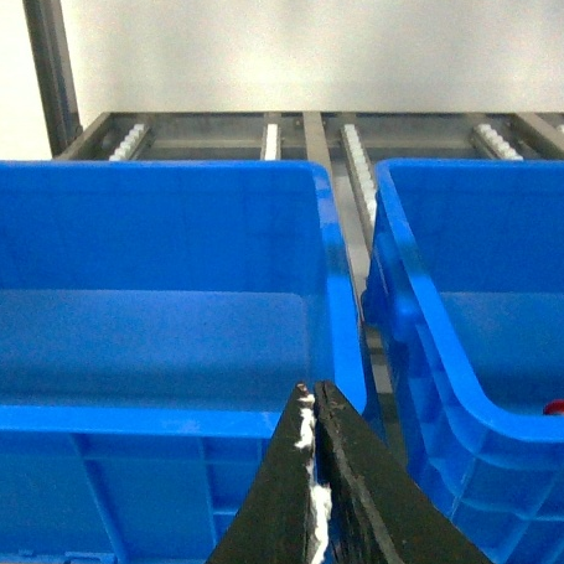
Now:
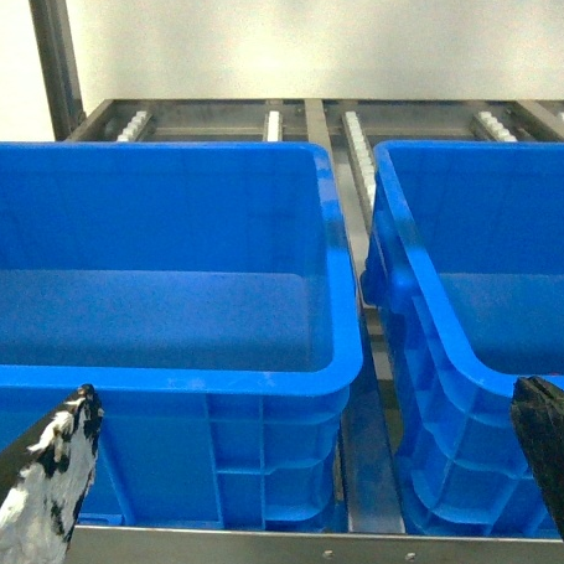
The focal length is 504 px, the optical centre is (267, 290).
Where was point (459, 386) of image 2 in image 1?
[467, 424]
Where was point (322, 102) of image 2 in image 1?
[321, 114]
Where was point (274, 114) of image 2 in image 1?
[272, 127]
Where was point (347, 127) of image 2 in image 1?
[346, 140]
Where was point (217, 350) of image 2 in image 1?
[214, 373]
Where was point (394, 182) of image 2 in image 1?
[396, 204]
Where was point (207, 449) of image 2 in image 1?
[203, 490]
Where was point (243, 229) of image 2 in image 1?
[241, 249]
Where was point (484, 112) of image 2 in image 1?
[483, 124]
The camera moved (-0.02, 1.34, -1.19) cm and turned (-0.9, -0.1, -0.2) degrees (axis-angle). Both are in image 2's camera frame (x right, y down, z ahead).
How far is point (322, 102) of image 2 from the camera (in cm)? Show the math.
Match in image 1: (321, 114)
Lens distortion: small
With the camera's turn undone = (321, 114) rotated by (0.9, 0.1, 0.2) degrees = (323, 105)
Shift in y = 105 - 102 = 3 px, too small to triangulate
Depth by eye ≈ 109.4 cm
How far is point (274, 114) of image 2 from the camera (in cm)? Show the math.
Match in image 1: (272, 127)
Lens distortion: small
With the camera's turn undone = (272, 127) rotated by (0.9, 0.1, 0.2) degrees = (273, 118)
Shift in y = 118 - 114 = 4 px, too small to triangulate
Depth by eye ≈ 106.1 cm
